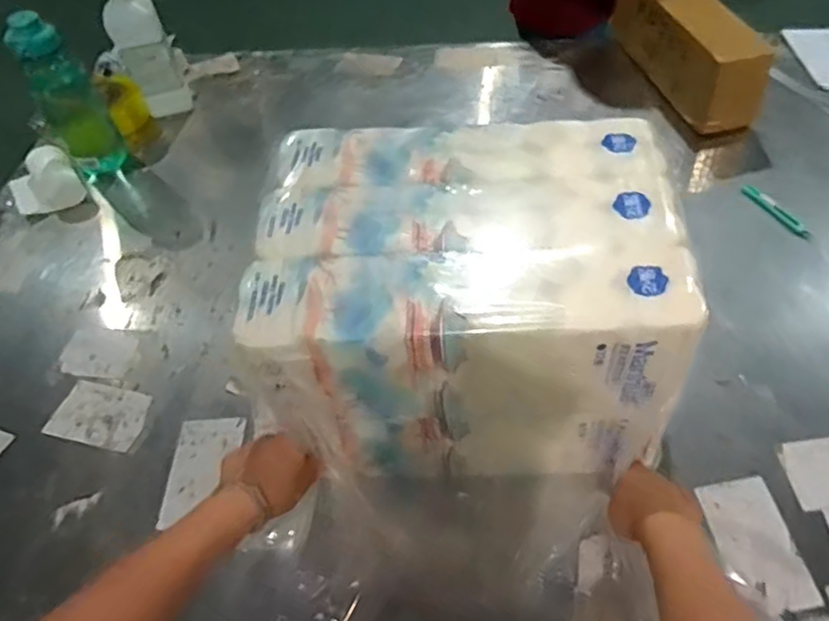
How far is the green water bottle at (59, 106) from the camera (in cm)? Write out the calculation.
Edge pixels: (21, 10), (105, 175)
Actual size: about 29.8 cm
Size in the image = sqrt((105 - 21)^2 + (175 - 10)^2) = 185 px
Focal length: about 610 px
Distance from the camera = focal length * actual size / size in the image = 610 * 29.8 / 185 = 98.3 cm
